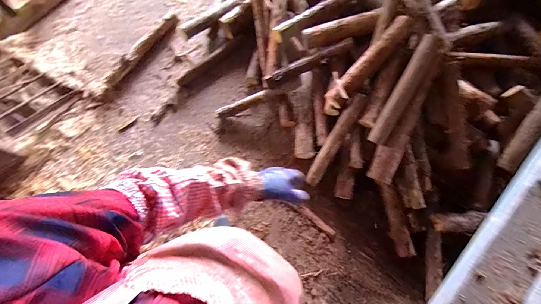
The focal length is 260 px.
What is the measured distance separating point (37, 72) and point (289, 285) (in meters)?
2.071

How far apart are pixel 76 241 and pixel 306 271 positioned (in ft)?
4.015

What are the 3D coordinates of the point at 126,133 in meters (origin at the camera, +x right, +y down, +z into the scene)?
(-0.868, -0.111, 1.594)

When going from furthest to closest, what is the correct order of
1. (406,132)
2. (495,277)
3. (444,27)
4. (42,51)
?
(42,51)
(444,27)
(406,132)
(495,277)

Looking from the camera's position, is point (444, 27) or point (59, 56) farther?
point (59, 56)

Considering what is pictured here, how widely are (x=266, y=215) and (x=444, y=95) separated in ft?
3.557

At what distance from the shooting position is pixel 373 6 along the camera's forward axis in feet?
4.874

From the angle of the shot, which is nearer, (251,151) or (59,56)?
(251,151)

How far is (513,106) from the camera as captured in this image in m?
1.372

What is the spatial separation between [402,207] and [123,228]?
1.264 metres

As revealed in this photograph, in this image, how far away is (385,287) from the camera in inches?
49.28

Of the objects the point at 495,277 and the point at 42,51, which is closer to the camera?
the point at 495,277

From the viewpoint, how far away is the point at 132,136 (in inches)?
62.09

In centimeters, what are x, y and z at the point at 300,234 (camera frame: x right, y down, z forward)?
(15.0, 42.1, 134.4)

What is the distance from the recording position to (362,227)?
53.16 inches

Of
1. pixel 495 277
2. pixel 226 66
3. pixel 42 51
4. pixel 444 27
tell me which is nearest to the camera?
pixel 495 277

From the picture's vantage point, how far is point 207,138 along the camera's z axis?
5.006 feet

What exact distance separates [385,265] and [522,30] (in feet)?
5.408

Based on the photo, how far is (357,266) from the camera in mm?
1274

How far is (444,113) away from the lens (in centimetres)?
134.4

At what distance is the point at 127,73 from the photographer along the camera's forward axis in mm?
1691

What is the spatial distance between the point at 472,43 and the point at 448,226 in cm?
128.4

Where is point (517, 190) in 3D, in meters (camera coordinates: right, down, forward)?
(0.463, 0.072, 0.497)
